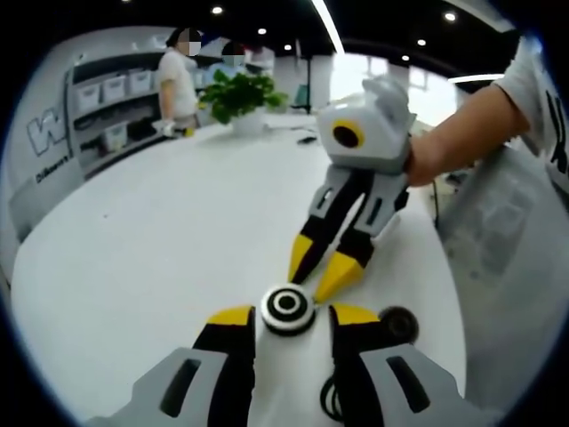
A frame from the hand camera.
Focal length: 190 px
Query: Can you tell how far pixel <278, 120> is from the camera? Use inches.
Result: 47.4 inches
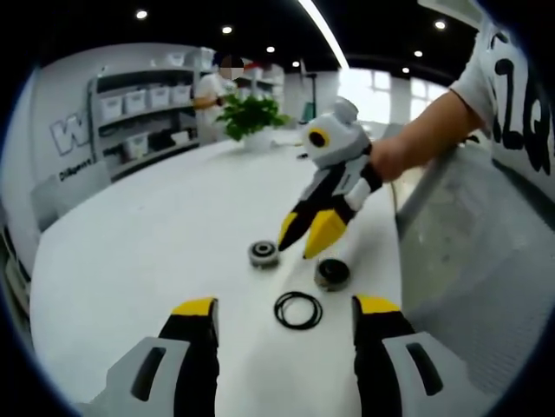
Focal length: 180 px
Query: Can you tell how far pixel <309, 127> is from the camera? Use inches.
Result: 8.4 inches
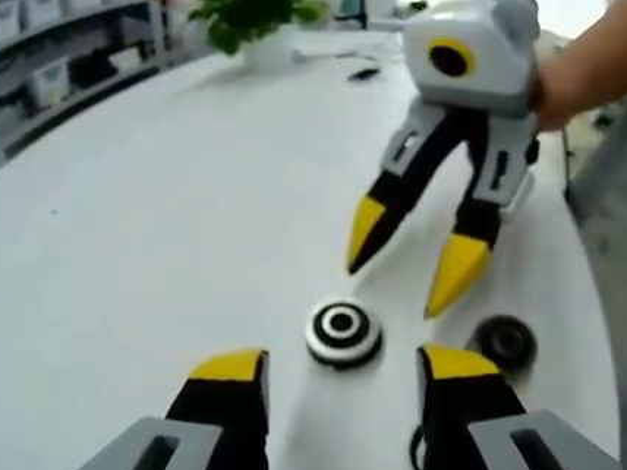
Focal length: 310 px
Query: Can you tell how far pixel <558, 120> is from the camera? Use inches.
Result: 6.7 inches
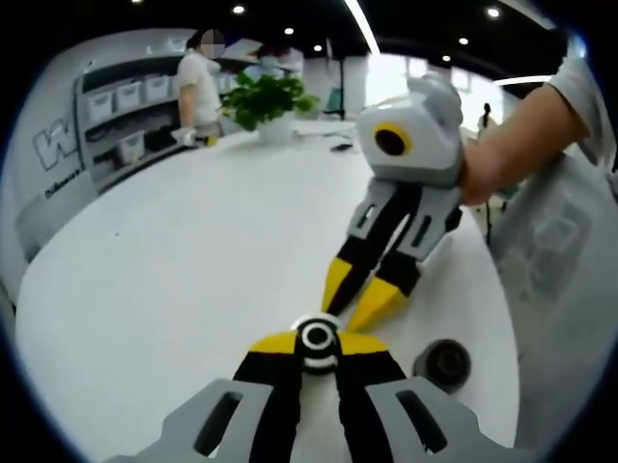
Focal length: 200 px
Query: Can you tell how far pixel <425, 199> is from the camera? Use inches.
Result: 5.4 inches
